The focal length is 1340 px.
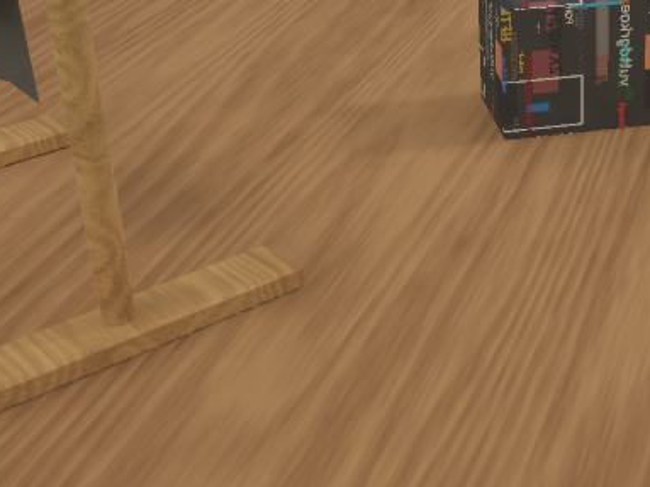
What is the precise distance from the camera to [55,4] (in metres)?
0.484

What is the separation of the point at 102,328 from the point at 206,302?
43 millimetres

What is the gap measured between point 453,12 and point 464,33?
4.6 centimetres

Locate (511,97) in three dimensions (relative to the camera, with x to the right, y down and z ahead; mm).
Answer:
(99, -77, 701)

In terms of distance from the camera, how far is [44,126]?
74.9cm

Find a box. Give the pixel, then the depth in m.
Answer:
[606, 46], 0.692 m

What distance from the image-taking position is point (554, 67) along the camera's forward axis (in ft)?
2.280

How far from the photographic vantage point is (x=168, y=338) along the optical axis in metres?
0.551

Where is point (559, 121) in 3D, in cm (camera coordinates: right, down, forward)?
(12.6, -6.6, 70.9)

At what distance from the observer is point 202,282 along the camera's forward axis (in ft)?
1.877

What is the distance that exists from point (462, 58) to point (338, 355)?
0.349m

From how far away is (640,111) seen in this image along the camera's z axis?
711mm

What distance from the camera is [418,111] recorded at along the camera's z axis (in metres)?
0.760

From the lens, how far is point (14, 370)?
0.522 meters
